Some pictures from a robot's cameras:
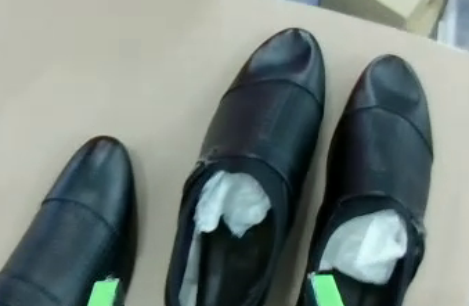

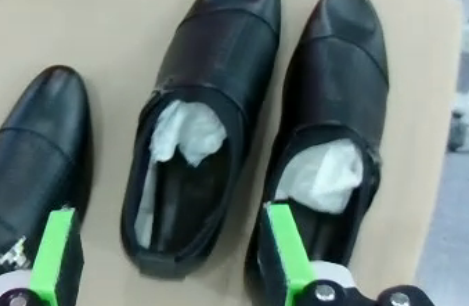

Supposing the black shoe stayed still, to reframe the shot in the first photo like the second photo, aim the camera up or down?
down
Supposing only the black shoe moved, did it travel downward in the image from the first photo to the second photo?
no
